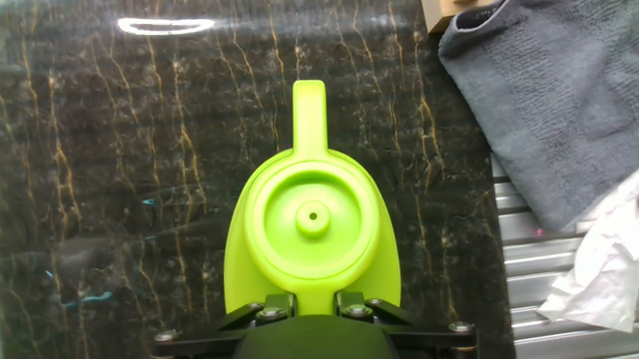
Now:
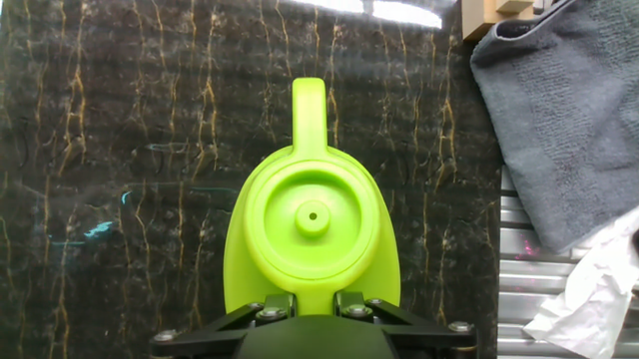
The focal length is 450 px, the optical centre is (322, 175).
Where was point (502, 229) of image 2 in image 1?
[501, 217]
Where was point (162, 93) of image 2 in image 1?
[141, 149]
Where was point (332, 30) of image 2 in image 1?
[294, 52]
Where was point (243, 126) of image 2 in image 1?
[224, 165]
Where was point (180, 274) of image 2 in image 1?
[191, 318]
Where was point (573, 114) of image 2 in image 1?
[556, 87]
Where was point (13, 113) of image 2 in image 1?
[7, 196]
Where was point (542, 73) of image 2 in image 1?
[517, 50]
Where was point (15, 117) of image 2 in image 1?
[10, 199]
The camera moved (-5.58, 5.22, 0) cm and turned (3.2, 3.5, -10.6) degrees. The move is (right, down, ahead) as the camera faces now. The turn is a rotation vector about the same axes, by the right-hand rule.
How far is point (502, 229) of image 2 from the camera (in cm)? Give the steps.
In image 1: (501, 217)
Lens distortion: small
Corrected for the turn = (501, 217) rotated by (-3.2, -3.5, 10.6) degrees = (459, 271)
Shift in x = 459 - 502 = -43 px
Pixels from centre = 459 - 322 = 137 px
Depth = (focal length × move right - pixels from centre × move ahead) / shift = (450 × (-5.58) - 137 × 0) / (-43) = (-2511 - 0) / (-43) = -2511 / (-43) = 58.4 cm
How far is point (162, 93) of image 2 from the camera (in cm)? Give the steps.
In image 1: (141, 149)
Lens distortion: small
Corrected for the turn = (141, 149) rotated by (-3.2, -3.5, 10.6) degrees = (115, 138)
Shift in x = 115 - 162 = -47 px
Pixels from centre = 115 - 322 = -207 px
Depth = (focal length × move right - pixels from centre × move ahead) / shift = (450 × (-5.58) - (-207) × 0) / (-47) = (-2511 - 0) / (-47) = -2511 / (-47) = 53.4 cm
